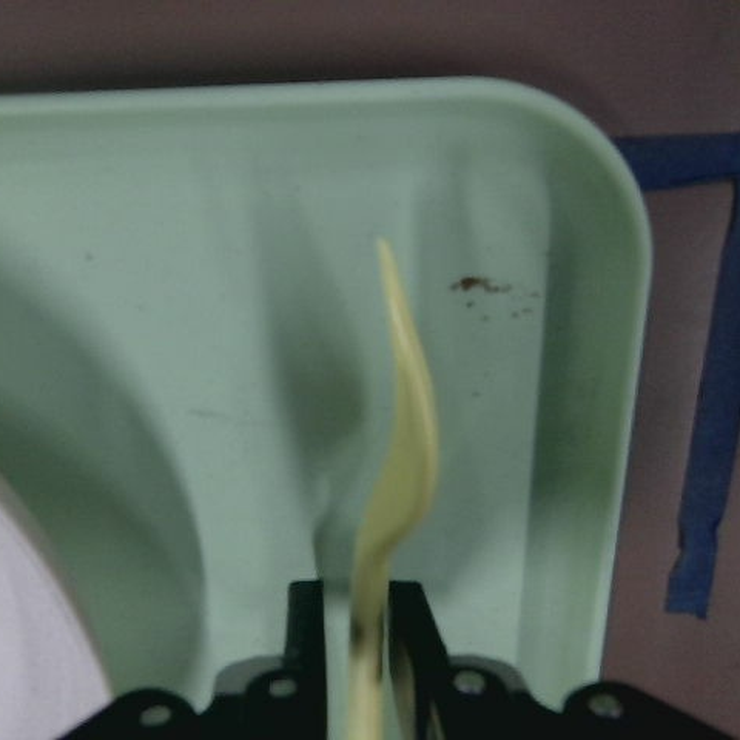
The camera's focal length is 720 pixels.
The pale green tray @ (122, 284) lies roughly 9.1 cm from the fingertips.
